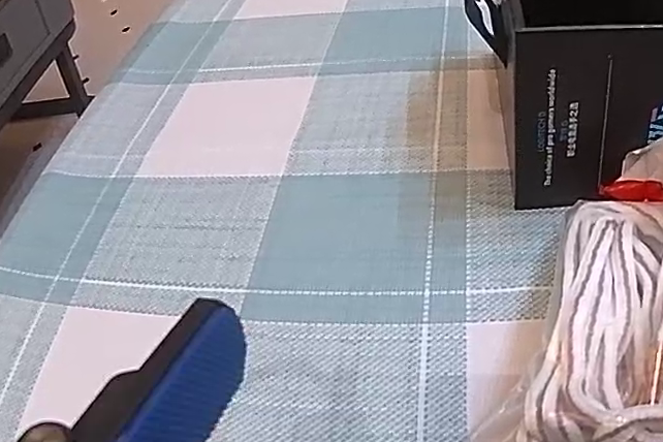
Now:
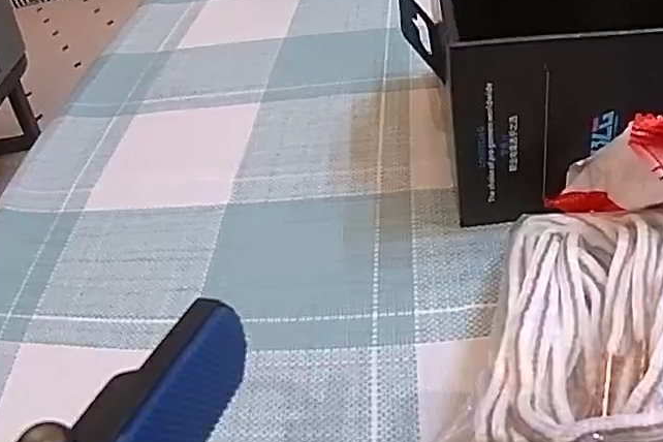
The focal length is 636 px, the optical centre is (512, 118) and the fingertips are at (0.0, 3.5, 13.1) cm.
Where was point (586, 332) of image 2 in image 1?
[637, 320]
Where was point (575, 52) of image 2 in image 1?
[637, 42]
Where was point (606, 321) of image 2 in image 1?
[658, 311]
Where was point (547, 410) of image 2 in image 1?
[597, 395]
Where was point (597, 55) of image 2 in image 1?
[659, 46]
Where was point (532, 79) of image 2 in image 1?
[595, 67]
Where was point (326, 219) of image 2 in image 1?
[382, 195]
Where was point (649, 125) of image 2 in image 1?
out of view
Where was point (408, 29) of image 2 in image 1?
[471, 10]
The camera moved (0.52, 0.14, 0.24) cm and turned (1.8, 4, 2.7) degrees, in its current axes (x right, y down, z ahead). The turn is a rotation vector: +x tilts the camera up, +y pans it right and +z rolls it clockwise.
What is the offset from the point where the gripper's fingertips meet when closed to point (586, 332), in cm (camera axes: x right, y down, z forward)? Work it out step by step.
In image 1: (637, 320)
Lens distortion: too large to triangulate
Depth ≈ 15.0 cm
Right of the camera ≈ 1.8 cm
Down from the camera ≈ 5.3 cm
From the fingertips = (right, down, depth) − fingertips = (1.8, 5.3, 15.0) − (0.0, 3.5, 13.1) = (1.8, 1.8, 1.9) cm
Between the fingers? no
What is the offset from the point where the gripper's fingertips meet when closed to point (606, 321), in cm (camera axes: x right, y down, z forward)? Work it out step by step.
In image 1: (658, 311)
Lens distortion: too large to triangulate
Depth ≈ 15.1 cm
Right of the camera ≈ 2.3 cm
Down from the camera ≈ 5.0 cm
From the fingertips = (right, down, depth) − fingertips = (2.3, 5.0, 15.1) − (0.0, 3.5, 13.1) = (2.3, 1.5, 2.0) cm
Between the fingers? no
